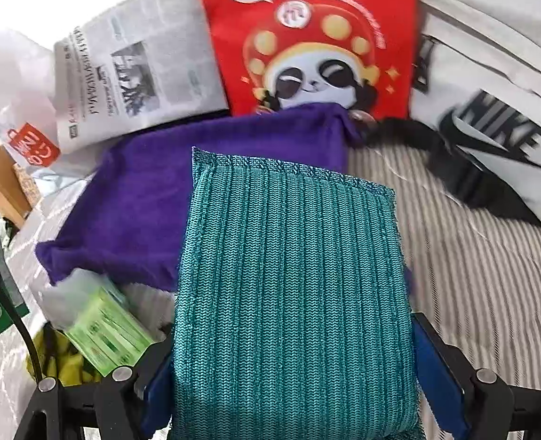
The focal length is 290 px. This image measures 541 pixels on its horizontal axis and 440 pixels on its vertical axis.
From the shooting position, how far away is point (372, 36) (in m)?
0.25

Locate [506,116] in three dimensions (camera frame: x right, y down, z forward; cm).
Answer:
(21.0, -10.0, 18.5)

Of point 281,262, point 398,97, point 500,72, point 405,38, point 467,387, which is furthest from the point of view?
point 398,97

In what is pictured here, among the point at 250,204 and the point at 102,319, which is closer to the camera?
the point at 250,204

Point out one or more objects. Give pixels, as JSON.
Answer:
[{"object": "purple towel", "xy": [186, 200]}, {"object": "green packet", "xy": [7, 299]}]

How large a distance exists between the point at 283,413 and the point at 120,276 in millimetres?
235

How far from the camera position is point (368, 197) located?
11.8cm

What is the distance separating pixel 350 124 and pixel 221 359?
0.29 m

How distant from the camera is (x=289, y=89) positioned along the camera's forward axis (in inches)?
12.50

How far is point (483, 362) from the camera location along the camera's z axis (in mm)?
146

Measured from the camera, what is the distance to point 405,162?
0.29 m

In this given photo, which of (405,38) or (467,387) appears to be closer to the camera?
(467,387)

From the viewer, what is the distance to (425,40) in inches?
9.09

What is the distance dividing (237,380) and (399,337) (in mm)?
58

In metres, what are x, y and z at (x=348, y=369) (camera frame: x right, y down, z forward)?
(0.024, 0.048, 0.082)

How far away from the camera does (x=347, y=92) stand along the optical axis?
30.5 cm

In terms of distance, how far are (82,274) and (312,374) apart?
250 millimetres

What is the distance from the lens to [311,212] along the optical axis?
0.352 ft
